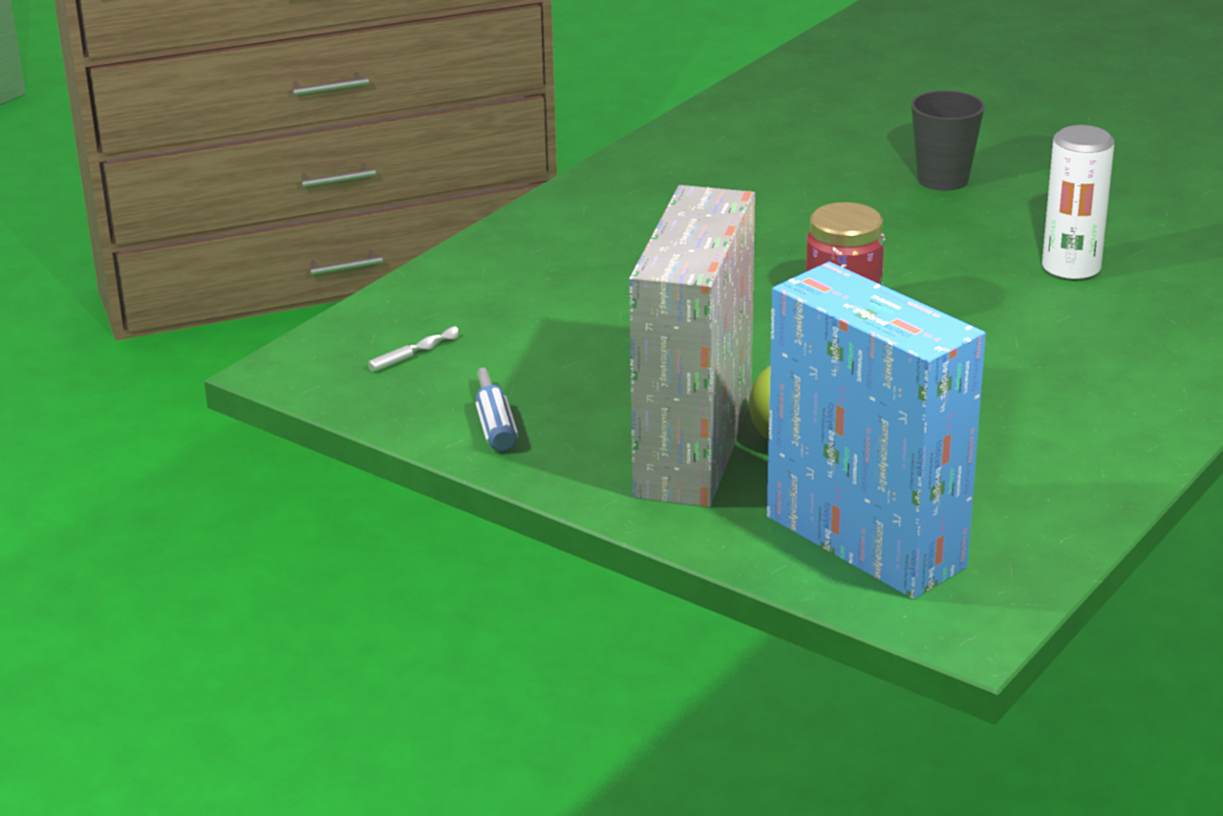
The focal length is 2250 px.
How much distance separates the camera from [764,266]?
2.09 m

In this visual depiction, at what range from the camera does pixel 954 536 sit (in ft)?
5.37

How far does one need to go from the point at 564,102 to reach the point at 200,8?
1115 millimetres

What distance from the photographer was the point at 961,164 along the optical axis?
86.84 inches

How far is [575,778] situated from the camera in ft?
8.44

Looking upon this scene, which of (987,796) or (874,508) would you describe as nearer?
(874,508)

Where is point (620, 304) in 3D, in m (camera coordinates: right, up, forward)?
(0.008, 0.093, 2.029)

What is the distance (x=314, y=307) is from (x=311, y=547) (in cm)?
68.0

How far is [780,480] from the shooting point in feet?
5.57

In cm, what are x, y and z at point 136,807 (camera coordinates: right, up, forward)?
(-53.7, -45.1, 254.1)

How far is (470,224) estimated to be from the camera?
140.95 inches

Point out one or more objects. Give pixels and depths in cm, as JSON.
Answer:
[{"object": "cup", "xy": [945, 138], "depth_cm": 218.3}]

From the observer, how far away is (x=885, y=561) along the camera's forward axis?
5.380 ft

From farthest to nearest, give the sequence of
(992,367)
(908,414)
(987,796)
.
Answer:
(987,796) → (992,367) → (908,414)

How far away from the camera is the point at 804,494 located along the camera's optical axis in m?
1.68

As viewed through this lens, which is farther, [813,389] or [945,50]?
[945,50]

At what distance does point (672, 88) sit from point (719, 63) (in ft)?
0.51

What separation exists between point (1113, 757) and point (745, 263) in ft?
3.52
